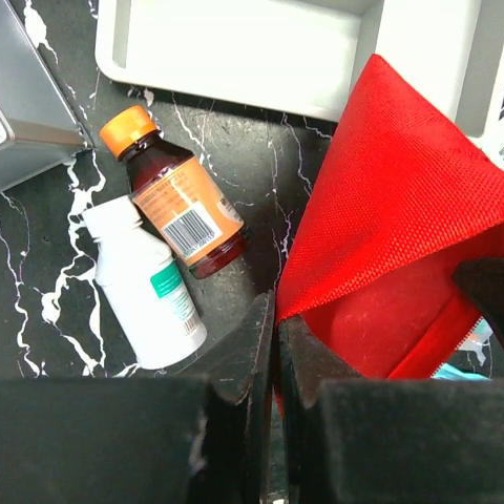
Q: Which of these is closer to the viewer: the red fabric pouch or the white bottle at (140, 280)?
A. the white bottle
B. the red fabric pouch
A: B
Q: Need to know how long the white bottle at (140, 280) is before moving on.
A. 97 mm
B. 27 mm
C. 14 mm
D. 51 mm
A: A
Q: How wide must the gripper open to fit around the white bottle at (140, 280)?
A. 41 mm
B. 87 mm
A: A
